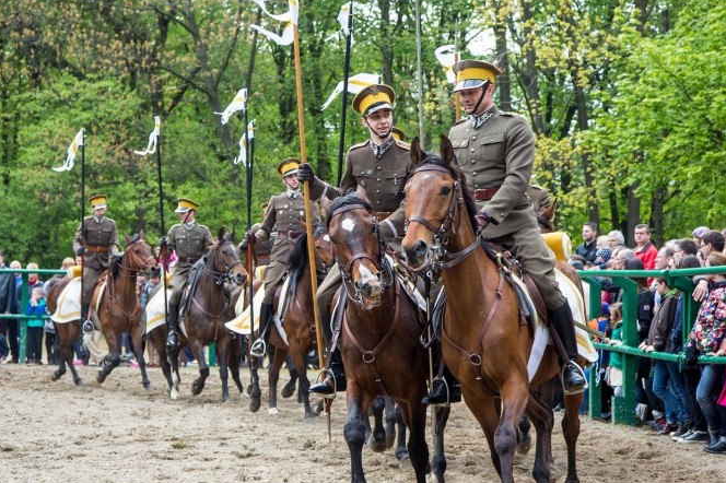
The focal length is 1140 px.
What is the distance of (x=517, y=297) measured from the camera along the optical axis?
7586 mm

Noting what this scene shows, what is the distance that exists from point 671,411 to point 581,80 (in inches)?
602

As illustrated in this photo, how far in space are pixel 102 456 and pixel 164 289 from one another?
22.0ft

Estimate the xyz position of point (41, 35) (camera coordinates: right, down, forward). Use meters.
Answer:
(-9.27, -5.93, 32.62)

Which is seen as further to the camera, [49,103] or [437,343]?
[49,103]

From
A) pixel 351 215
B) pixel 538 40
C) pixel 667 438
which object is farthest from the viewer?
pixel 538 40

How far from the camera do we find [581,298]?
9502mm

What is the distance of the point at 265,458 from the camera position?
35.2 feet

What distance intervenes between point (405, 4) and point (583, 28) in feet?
29.6

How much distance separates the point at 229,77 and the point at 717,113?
17.0 metres

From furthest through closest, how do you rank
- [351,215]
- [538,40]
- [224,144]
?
[224,144] > [538,40] > [351,215]

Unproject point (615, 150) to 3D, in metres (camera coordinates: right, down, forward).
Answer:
(5.11, -1.85, 23.30)

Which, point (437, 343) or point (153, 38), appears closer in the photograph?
point (437, 343)

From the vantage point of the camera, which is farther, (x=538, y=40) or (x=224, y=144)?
(x=224, y=144)

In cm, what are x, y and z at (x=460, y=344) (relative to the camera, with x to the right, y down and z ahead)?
(63, 67, 741)

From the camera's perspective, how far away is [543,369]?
26.6 ft

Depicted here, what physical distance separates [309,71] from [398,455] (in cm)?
2664

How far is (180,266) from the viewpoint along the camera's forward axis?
1756 centimetres

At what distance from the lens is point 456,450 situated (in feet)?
36.7

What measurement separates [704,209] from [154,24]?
18.5 meters

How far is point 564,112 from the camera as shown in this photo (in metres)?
30.1

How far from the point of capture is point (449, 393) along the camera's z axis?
26.6ft

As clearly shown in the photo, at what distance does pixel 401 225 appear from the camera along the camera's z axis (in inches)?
310
